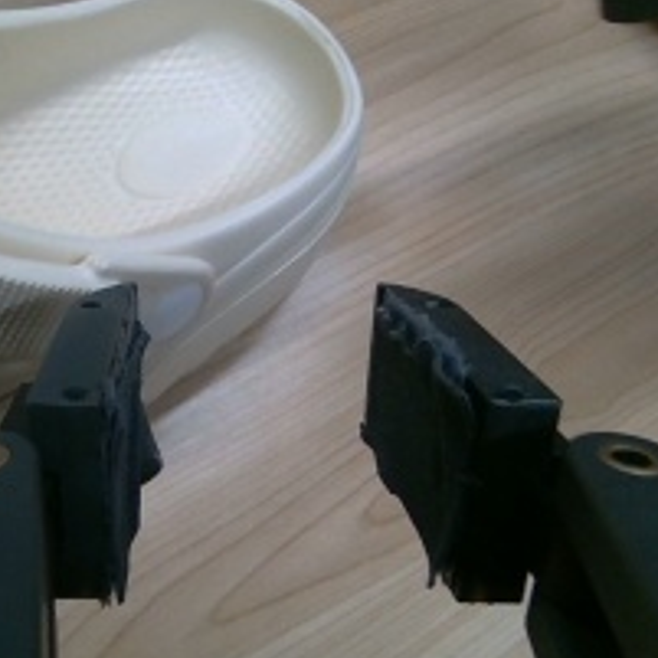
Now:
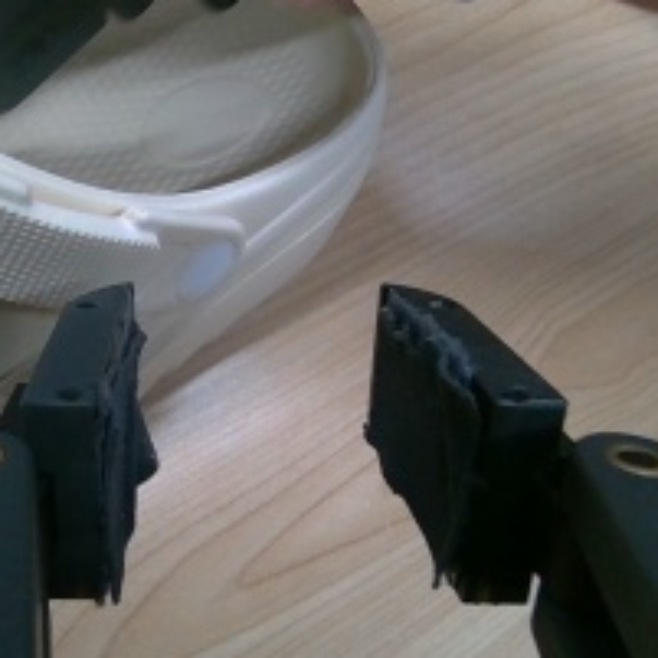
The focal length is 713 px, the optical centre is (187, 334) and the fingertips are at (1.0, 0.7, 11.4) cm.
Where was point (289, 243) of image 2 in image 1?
[265, 278]
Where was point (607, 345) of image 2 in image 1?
[590, 375]
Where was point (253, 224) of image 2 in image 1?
[224, 262]
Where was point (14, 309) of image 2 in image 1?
out of view
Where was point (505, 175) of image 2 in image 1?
[490, 201]
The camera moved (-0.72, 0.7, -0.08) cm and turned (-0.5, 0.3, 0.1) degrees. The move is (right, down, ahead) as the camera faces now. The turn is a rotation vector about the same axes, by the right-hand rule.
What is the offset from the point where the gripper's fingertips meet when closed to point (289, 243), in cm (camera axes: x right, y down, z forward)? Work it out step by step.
Same point in image 1: (265, 278)
Lens distortion: small
Without the rotation = (265, 278) rotated by (0.5, -0.3, -0.1) degrees = (261, 272)
Parallax in y = 272 - 243 = 29 px
Pixels from centre = 272 - 334 = -62 px
Depth = (focal length × move down - pixels from centre × move ahead) / parallax = (713 × 0.7 - (-62) × (-0.08)) / 29 = (499.1 - 4.96) / 29 = 494.14 / 29 = 17.0 cm
Right of the camera = (x - centre x) × depth / focal length = (289 - 187) × 17.0 / 713 = 2.4 cm
Down from the camera = (y - centre y) × depth / focal length = (243 - 334) × 17.0 / 713 = -2.2 cm
From the fingertips = (right, down, depth) - fingertips = (2.4, -2.2, 17.0) - (1.0, 0.7, 11.4) = (1.4, -2.9, 5.6) cm
Between the fingers? no
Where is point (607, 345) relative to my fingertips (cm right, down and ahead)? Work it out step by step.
Same point in image 1: (590, 375)
Lens distortion: small
Without the rotation = (590, 375) rotated by (0.5, -0.3, -0.1) degrees = (585, 368)
Parallax in y = 368 - 345 = 23 px
Pixels from centre = 368 - 334 = 34 px
Depth = (focal length × move down - pixels from centre × move ahead) / parallax = (713 × 0.7 - 34 × (-0.08)) / 23 = (499.1 - (-2.72)) / 23 = 501.82 / 23 = 21.8 cm
Right of the camera ≈ 13.0 cm
Down from the camera ≈ 0.3 cm
From the fingertips = (right, down, depth) - fingertips = (13.0, 0.3, 21.8) - (1.0, 0.7, 11.4) = (12.0, -0.4, 10.4) cm
Between the fingers? no
